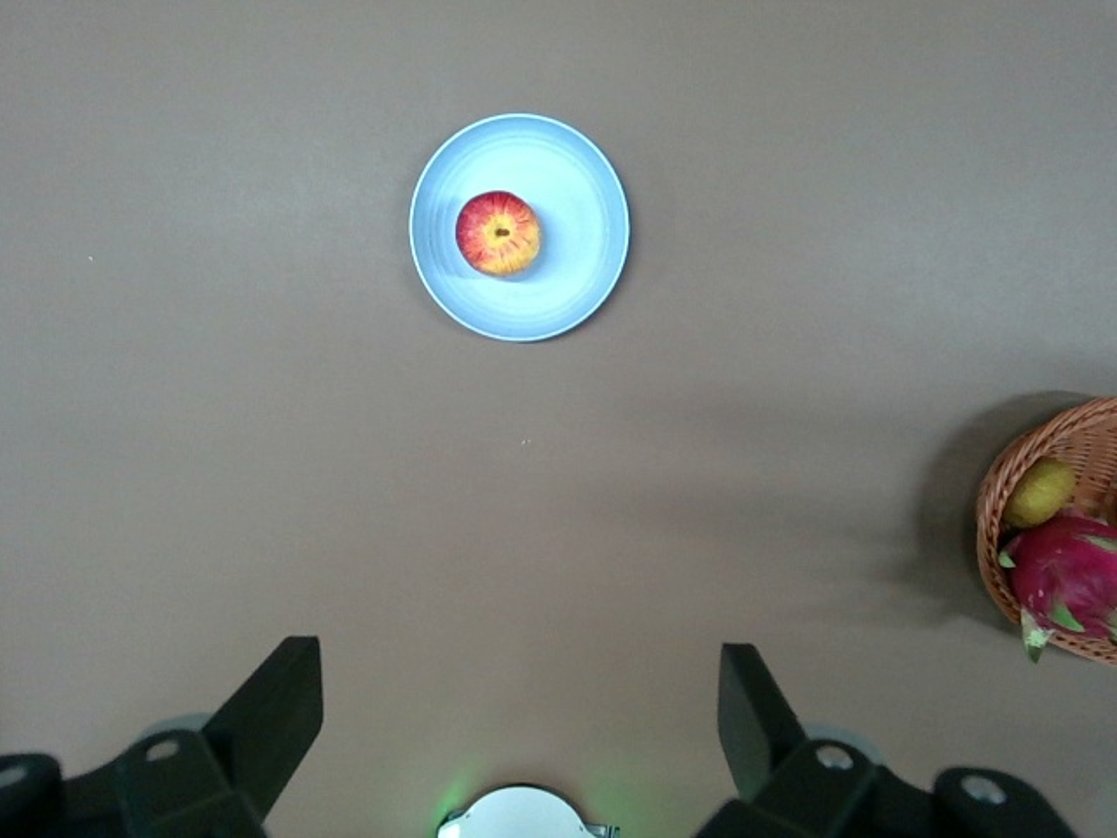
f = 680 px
the green bumpy fruit length estimate: 7.2 cm.
the green bumpy fruit_width: 4.4 cm.
width (the apple): 7.1 cm.
